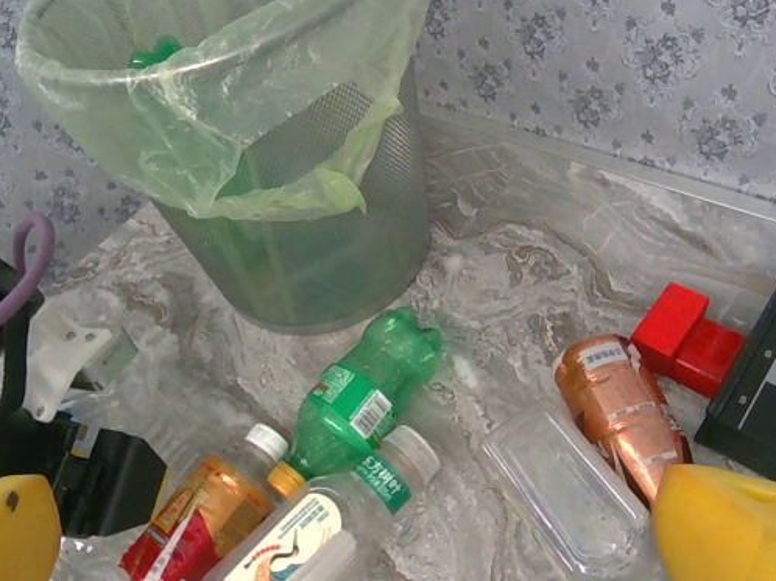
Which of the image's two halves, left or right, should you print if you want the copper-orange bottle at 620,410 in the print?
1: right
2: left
1

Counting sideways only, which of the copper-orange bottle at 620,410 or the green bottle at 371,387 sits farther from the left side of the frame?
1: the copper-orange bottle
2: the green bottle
1

